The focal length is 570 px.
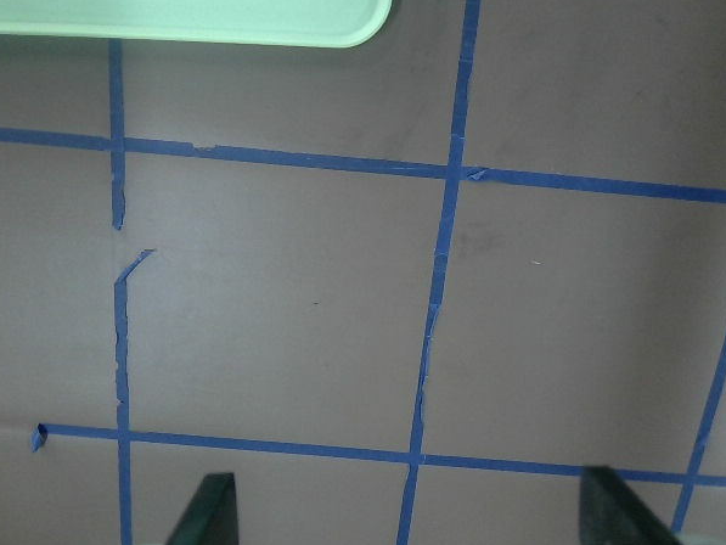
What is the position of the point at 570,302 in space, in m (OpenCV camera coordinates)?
(0.160, 0.023, 0.434)

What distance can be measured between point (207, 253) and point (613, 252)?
0.30 metres

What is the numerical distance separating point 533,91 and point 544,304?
0.16m

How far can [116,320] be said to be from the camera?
0.44 metres

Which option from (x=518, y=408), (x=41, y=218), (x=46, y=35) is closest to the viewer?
(x=46, y=35)

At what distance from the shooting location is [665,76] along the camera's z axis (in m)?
0.39

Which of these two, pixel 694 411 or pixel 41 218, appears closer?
pixel 41 218

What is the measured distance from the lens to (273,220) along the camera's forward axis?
1.370ft

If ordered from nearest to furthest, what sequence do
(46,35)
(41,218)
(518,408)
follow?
(46,35) < (41,218) < (518,408)

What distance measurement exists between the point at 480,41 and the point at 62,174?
31.1cm

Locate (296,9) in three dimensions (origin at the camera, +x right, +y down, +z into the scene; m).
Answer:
(-0.045, -0.176, 0.378)

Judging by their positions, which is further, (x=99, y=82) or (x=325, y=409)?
(x=325, y=409)

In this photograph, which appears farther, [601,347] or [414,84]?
[601,347]

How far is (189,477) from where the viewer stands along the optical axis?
1.555 feet

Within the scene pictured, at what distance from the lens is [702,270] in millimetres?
427

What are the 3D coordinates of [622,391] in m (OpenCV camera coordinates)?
(0.208, 0.095, 0.453)

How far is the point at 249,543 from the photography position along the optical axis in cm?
49.1

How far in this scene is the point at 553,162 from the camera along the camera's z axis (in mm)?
407

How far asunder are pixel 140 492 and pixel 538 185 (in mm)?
409

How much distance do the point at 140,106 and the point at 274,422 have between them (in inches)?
10.30

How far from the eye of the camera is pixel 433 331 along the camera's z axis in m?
0.44

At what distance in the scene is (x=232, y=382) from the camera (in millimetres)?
451

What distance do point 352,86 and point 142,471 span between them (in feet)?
1.16
